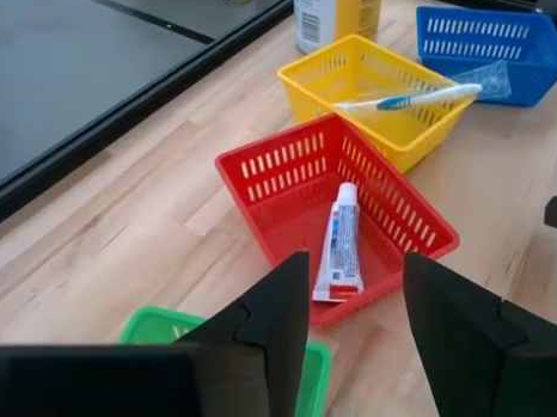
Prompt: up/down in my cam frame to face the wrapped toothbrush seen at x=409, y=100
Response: up

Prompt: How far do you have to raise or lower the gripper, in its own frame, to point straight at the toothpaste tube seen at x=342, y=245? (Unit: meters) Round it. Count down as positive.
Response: +0.07

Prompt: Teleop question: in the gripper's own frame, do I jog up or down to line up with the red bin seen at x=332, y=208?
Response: down

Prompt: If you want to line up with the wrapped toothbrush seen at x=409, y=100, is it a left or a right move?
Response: right

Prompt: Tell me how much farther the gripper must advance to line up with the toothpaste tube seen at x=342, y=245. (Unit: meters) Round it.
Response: 0.16

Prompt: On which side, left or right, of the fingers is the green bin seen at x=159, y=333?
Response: left

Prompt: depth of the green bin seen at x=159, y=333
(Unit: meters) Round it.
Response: 0.21

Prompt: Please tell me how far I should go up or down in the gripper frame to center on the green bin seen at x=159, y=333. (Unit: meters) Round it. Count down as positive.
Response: +0.08

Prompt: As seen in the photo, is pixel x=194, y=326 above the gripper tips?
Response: no

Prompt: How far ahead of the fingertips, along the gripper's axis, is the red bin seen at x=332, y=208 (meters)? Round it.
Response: 0.19

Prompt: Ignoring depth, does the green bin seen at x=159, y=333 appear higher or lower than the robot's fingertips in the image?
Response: lower

